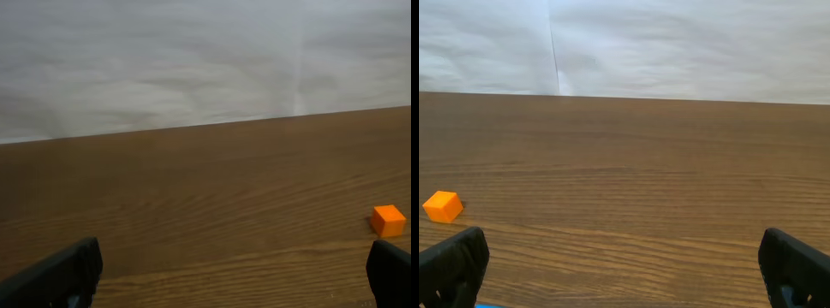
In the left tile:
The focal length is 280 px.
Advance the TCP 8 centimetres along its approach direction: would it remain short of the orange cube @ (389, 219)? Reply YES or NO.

YES

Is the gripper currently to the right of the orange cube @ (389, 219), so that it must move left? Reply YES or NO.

NO

